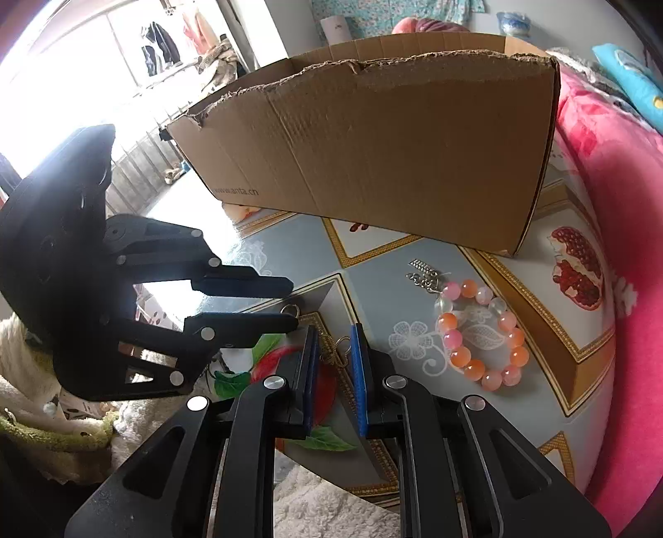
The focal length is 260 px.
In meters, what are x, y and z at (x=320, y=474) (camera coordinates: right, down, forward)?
(-0.008, 0.092, 0.088)

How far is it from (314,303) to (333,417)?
65 mm

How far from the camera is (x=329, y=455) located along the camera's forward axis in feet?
0.307

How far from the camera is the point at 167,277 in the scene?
0.124 meters

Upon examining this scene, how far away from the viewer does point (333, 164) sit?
0.134 m

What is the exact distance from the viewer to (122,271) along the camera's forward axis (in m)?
0.103

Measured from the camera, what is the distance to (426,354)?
0.110 meters

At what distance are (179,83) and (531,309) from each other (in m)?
3.023

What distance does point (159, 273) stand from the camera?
121 mm

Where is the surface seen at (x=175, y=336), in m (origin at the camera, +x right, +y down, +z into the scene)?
(-0.076, 0.030, 0.098)

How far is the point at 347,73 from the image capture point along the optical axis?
0.267ft

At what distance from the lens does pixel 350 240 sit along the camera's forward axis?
0.165 meters

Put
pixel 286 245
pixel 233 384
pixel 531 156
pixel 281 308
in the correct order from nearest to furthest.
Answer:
pixel 531 156 → pixel 233 384 → pixel 281 308 → pixel 286 245

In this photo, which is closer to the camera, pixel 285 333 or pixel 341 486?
pixel 341 486

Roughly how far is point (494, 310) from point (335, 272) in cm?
9.3

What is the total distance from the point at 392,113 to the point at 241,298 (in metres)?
0.143

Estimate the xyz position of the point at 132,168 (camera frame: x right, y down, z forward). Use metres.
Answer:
(-1.948, -0.991, 1.661)

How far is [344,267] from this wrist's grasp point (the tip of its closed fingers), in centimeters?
4.6

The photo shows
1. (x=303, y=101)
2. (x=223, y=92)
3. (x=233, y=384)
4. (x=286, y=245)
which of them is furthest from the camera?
(x=223, y=92)

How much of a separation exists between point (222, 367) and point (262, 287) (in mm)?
57

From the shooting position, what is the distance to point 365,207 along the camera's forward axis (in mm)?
154

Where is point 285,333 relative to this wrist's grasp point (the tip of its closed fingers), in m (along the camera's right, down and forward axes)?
(-0.031, -0.002, 0.008)

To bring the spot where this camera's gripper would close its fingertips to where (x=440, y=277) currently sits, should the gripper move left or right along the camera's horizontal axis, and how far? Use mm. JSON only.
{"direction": "right", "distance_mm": 55}

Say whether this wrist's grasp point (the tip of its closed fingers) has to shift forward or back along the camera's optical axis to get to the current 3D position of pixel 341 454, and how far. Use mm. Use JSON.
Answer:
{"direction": "back", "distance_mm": 37}

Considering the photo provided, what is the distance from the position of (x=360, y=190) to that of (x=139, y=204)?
2.662 meters

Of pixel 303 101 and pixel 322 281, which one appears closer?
pixel 303 101

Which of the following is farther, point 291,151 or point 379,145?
point 291,151
